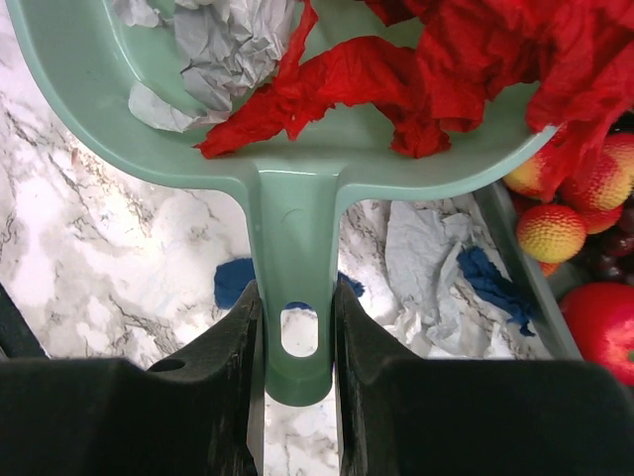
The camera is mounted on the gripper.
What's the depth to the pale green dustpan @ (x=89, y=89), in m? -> 0.109
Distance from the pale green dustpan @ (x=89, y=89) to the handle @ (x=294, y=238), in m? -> 0.072
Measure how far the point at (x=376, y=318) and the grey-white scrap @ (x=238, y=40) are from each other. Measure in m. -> 0.258
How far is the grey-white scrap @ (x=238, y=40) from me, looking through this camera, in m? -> 0.102
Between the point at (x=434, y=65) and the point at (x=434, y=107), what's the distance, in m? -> 0.010
